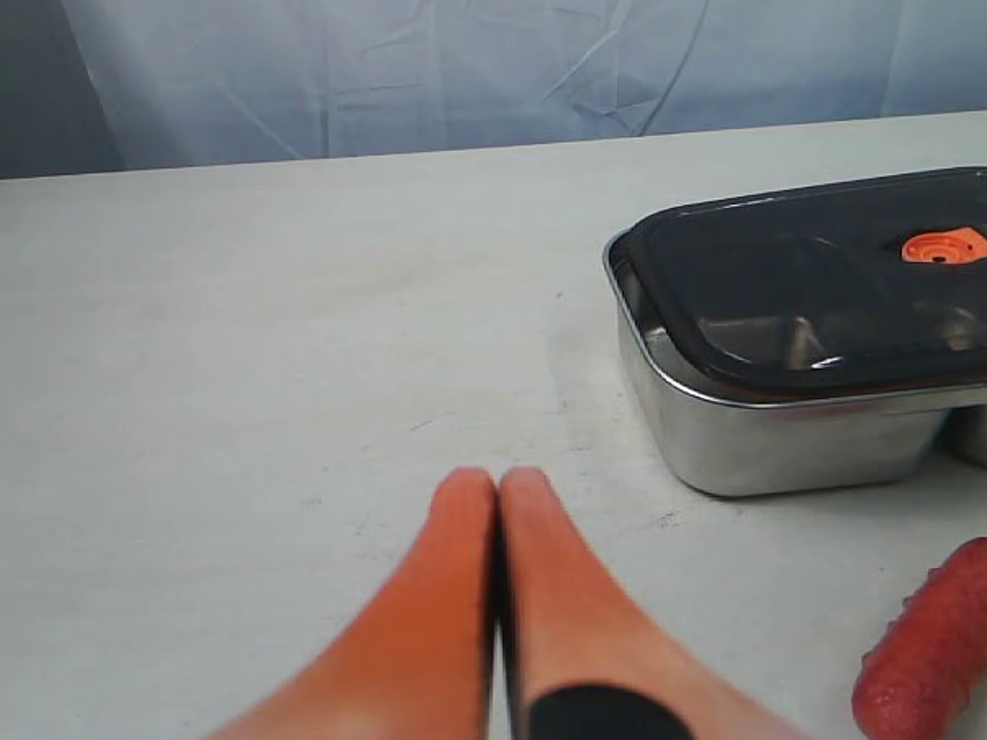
In the end effector's own frame, reaching the red sausage takes a move of 130 millimeters to the right, 116 millimeters down and 93 millimeters forward.
The axial distance from the jaws to the orange valve at (959, 246) is 232 millimeters.
The gap from the gripper tips to the lid is around 269 millimeters.
The Euclidean distance from the gripper fingertips to the lunch box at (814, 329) is 233 millimeters.
Measured left/right from the fingertips, the orange valve at (959, 246) sits 198 millimeters to the right.
